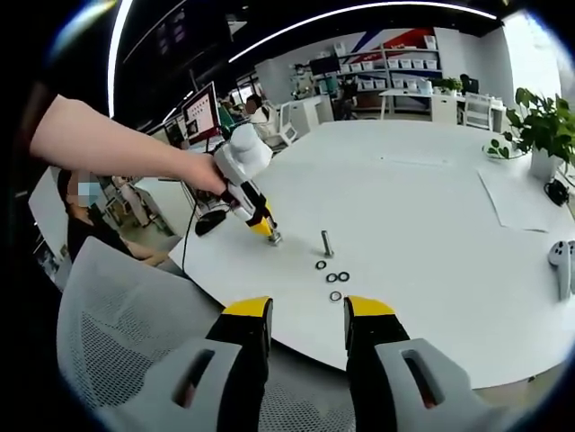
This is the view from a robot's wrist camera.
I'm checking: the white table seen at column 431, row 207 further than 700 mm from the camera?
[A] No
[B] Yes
[A] No
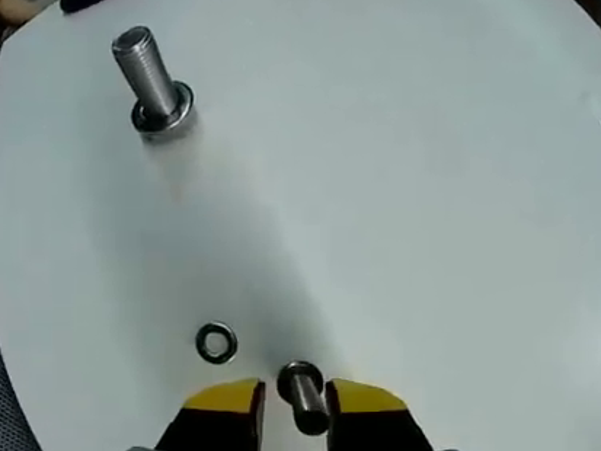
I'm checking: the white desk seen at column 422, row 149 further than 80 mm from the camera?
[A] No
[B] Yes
[B] Yes
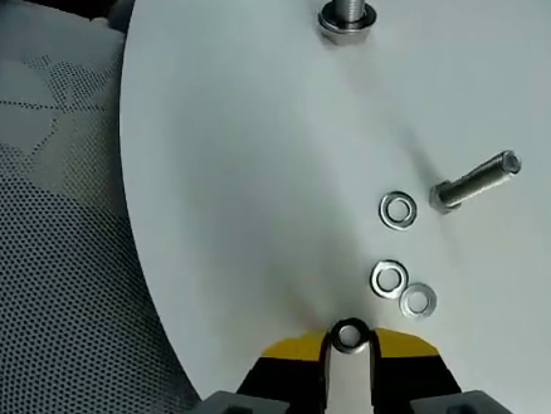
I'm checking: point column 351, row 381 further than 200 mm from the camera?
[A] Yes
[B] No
[B] No
